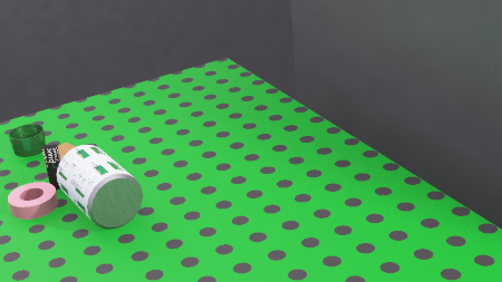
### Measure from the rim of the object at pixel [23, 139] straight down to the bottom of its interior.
27 mm.

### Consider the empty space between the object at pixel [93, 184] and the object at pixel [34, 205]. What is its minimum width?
9 mm.

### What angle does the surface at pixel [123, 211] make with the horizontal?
90°.

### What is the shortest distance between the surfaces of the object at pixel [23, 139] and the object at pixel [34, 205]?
118 mm.

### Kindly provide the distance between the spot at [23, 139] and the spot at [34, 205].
181 mm.

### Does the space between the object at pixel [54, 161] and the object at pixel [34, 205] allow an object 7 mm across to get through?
Yes.

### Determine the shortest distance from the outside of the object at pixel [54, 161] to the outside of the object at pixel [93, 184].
33 mm.

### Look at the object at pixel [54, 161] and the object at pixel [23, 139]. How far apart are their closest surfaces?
106 mm.

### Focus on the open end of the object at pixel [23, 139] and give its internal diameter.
50 mm.

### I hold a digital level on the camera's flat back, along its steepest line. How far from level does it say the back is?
63°.

